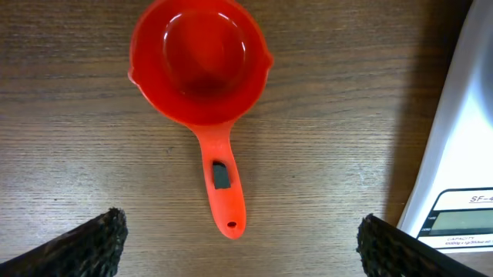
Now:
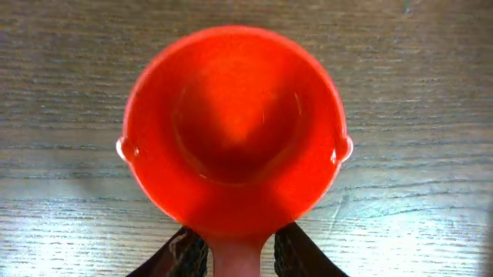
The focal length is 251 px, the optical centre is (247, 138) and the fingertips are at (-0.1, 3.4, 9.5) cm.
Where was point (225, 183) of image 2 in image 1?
[199, 97]
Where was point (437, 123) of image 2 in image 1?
[358, 45]
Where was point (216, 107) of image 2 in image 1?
[190, 44]
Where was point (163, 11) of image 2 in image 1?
out of view
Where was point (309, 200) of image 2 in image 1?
[251, 100]
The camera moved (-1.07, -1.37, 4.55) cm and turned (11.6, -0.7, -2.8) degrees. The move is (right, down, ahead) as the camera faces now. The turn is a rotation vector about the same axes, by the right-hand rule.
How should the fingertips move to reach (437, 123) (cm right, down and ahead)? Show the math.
Same point in image 1: (358, 45)
Lens distortion: small
Without the rotation = (358, 45) rotated by (-11.6, 0.7, 2.8) degrees = (359, 104)
Shift in x = 359 - 437 = -78 px
Pixels from centre = 359 - 247 = 112 px
Depth = (focal length * move right - pixels from centre * move ahead) / shift = (251 * (-1.07) - 112 * 4.55) / (-78) = (-268.57 - 509.6) / (-78) = -778.17 / (-78) = 10.0 cm
Right of the camera = (x - centre x) * depth / focal length = (437 - 247) * 10.0 / 251 = 7.6 cm
Down from the camera = (y - centre y) * depth / focal length = (123 - 138) * 10.0 / 251 = -0.6 cm
Offset = (right, down, depth) - fingertips = (7.6, -0.6, 10.0) - (-0.1, 3.4, 9.5) = (7.7, -4.0, 0.5) cm
Is that point where the fingertips would close? no
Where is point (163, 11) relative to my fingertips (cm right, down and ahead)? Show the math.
Same point in image 1: out of view, so can't triangulate
Depth ≈ 8.9 cm
Right of the camera = (x - centre x) * depth / focal length = (163 - 247) * 8.9 / 251 = -3.0 cm
Down from the camera = (y - centre y) * depth / focal length = (11 - 138) * 8.9 / 251 = -4.5 cm
Offset = (right, down, depth) - fingertips = (-3.0, -4.5, 8.9) - (-0.1, 3.4, 9.5) = (-2.9, -7.9, -0.6) cm
Is that point where the fingertips would close? no
